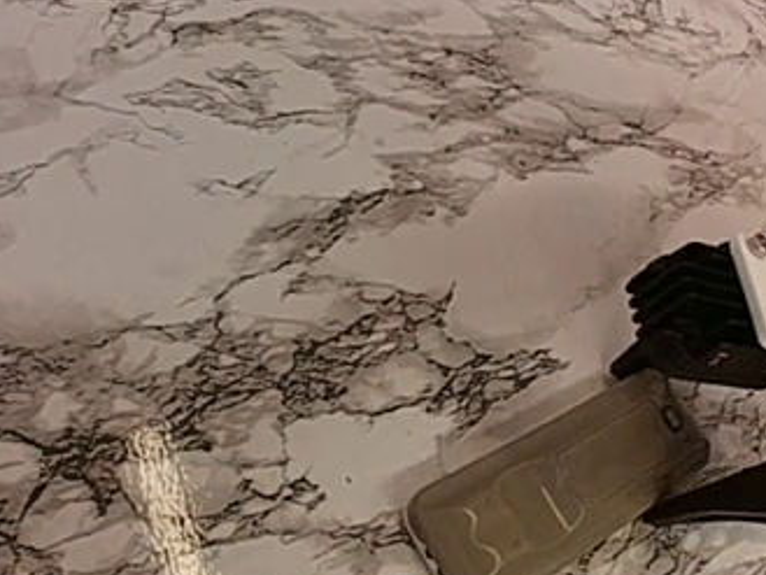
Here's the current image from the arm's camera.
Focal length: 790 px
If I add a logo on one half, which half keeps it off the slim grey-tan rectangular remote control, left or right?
Left

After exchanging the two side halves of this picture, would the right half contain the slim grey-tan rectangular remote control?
No

